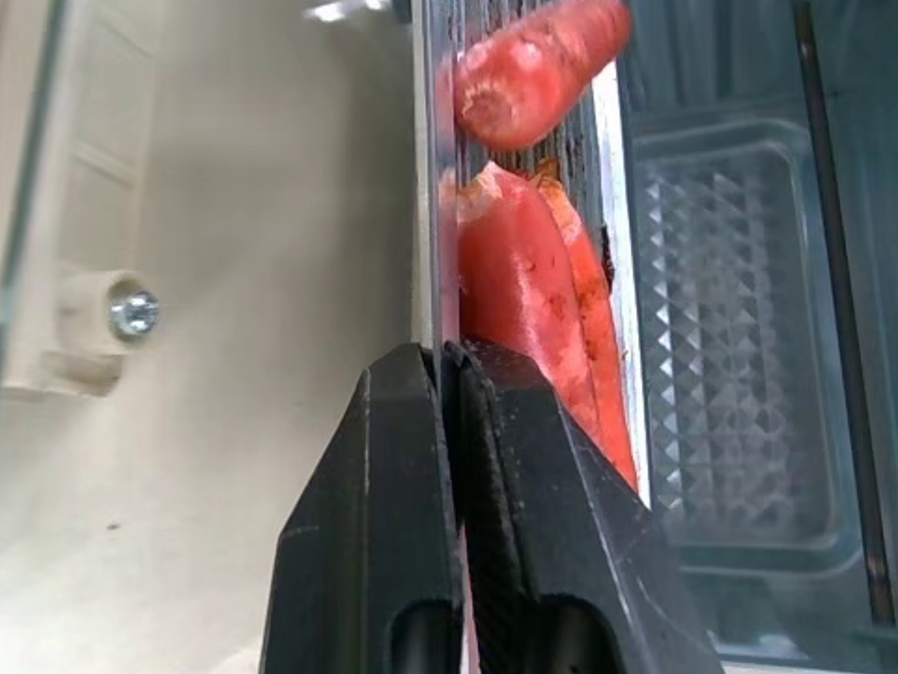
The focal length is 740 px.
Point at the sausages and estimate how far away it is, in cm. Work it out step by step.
Location: (527, 58)
Edge pixels: (509, 22), (573, 107)
Span in the image = sqrt((573 - 509)^2 + (107 - 22)^2) = 106 px
True span ≈ 2.0 cm
Distance from the camera = focal length * true span / span in the image = 740 * 2.0 / 106 = 14.0 cm
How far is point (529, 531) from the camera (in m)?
0.061
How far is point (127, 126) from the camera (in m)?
0.177
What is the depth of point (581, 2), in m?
0.154
